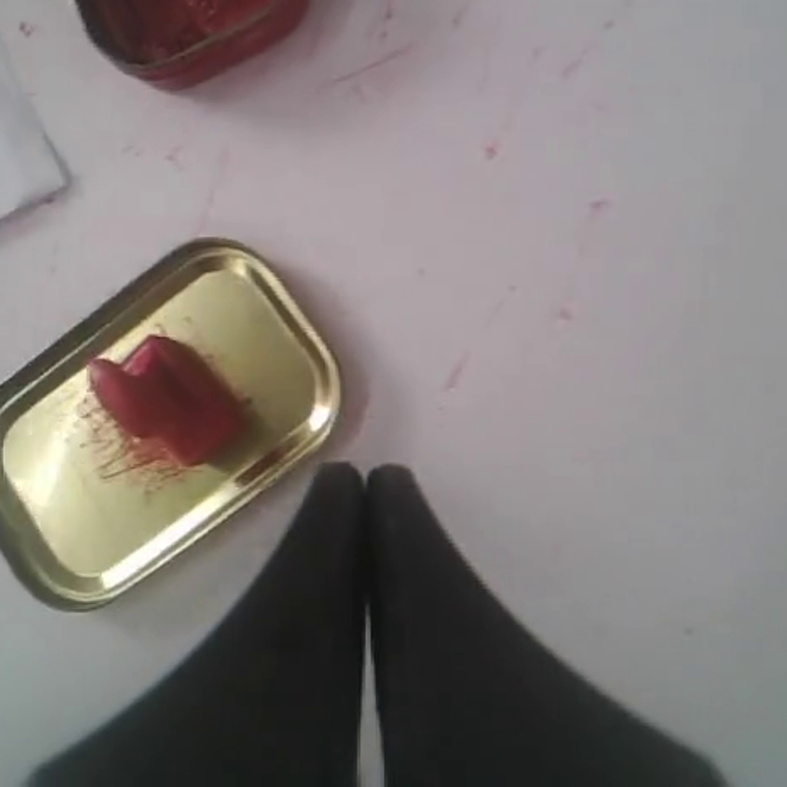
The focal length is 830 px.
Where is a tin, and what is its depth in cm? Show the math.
Location: (83, 508)
Endpoints: (72, 330), (222, 522)
Apparent span = √((222 - 72)² + (522 - 330)²) = 244 px
Actual span ≈ 8.7 cm
Distance = focal length × actual span / apparent span = 830 × 8.7 / 244 = 29.6 cm
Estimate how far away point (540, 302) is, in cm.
27.7
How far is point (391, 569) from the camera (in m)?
0.089
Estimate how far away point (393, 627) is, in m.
0.079
